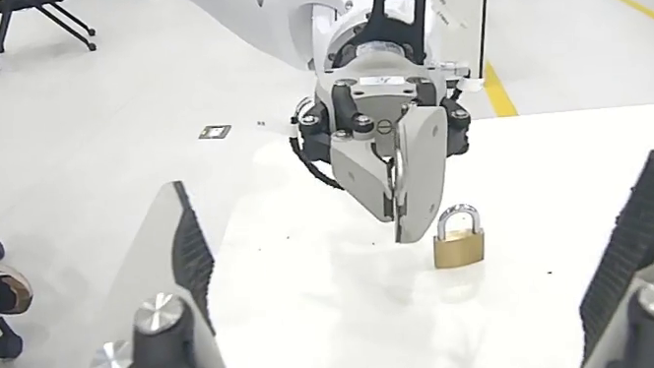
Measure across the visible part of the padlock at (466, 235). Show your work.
Actual size ≈ 4.3 cm
Edge pixels: (434, 237), (484, 234)
Size in pixels = √((484 - 434)² + (237 - 234)²) = 50 px
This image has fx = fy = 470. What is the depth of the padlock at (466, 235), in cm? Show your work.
Distance from the camera = focal length · actual size / size in pixels = 470 · 4.3 / 50 = 40.4 cm
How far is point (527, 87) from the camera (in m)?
2.566
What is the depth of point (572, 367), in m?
0.329
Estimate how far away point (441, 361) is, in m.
0.340
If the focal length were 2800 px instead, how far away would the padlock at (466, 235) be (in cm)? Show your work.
Distance from the camera = focal length · actual size / size in pixels = 2800 · 4.3 / 50 = 240.8 cm
